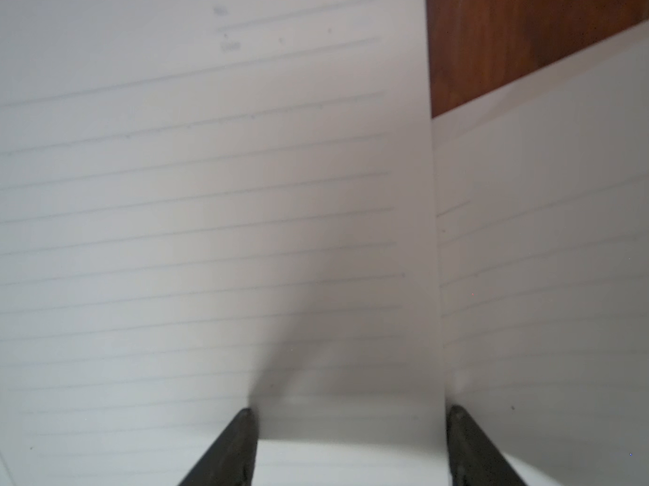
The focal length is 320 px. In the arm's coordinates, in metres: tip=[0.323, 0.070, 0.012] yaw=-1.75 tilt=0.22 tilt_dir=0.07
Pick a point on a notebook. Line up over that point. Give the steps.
Notebook: pixel (204, 238)
Spot straight below the gripper: (359, 428)
Offset right in the picture ≈ -0.041 m
Offset up in the picture ≈ 0.054 m
Picture right, in the arm's axes = (cos(yaw), sin(yaw)) = (cos(-1.75), sin(-1.75)) = (-0.178, -0.984)
Picture up, in the arm's axes = (-sin(yaw), cos(yaw)) = (0.984, -0.178)
Move = offset right × picture right + offset up × picture up = -0.041 × (-0.178, -0.984) + 0.054 × (0.984, -0.178) = (0.060, 0.031) m
Target = tip + move = (0.323, 0.070) + (0.060, 0.031) = (0.383, 0.101) m
Distance to move = √(0.060² + 0.031²) = 0.068 m
Lined up before moving (within 0.02 m)? 0.068 ≥ 0.02, so no
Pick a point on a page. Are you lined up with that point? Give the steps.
Page: pixel (630, 199)
Spot straight below the gripper: (359, 428)
Offset right in the picture ≈ 0.065 m
Offset up in the picture ≈ 0.065 m
Picture right, in the arm's axes = (cos(yaw), sin(yaw)) = (cos(-1.75), sin(-1.75)) = (-0.178, -0.984)
Picture up, in the arm's axes = (-sin(yaw), cos(yaw)) = (0.984, -0.178)
Move = offset right × picture right + offset up × picture up = 0.065 × (-0.178, -0.984) + 0.065 × (0.984, -0.178) = (0.052, -0.076) m
Target = tip + move = (0.323, 0.070) + (0.052, -0.076) = (0.375, -0.006) m
Distance to move = √(0.052² + (-0.076)²) = 0.092 m
Lined up (within 0.02 m)? 0.092 ≥ 0.02, so no
